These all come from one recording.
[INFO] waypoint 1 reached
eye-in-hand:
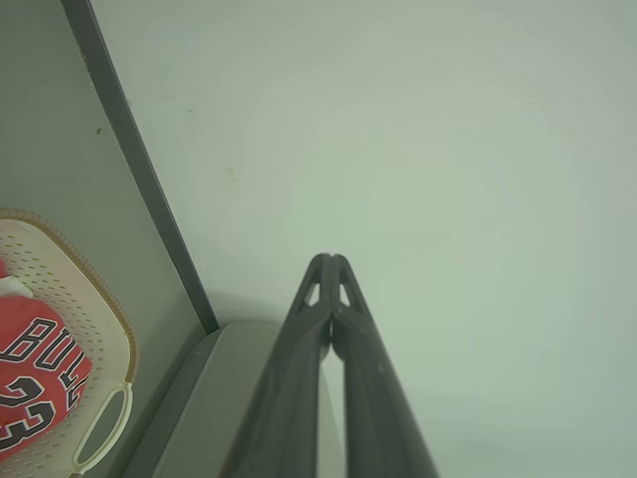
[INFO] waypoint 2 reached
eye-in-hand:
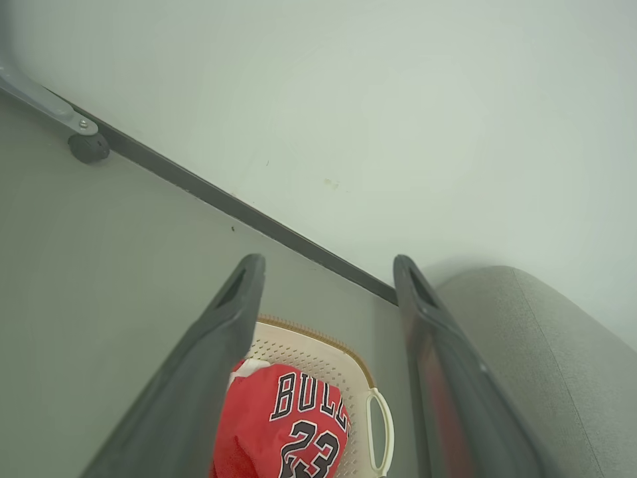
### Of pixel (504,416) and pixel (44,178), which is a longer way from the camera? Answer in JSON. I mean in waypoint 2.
{"value": "pixel (44,178)"}

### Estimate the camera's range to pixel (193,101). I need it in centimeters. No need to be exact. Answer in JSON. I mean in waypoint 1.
{"value_cm": 58}

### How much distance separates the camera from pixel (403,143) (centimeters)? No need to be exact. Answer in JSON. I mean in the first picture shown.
{"value_cm": 50}

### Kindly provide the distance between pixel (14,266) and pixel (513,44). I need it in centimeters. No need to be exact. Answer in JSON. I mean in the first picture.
{"value_cm": 66}

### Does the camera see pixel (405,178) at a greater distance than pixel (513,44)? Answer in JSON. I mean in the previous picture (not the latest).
{"value": true}

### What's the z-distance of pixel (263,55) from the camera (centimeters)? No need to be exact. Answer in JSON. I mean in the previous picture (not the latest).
{"value_cm": 53}

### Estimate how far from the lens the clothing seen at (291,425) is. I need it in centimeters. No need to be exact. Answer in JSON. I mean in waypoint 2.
{"value_cm": 41}

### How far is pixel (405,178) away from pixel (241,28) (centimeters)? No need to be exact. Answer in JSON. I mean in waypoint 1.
{"value_cm": 36}

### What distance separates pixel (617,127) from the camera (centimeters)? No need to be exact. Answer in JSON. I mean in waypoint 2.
{"value_cm": 53}

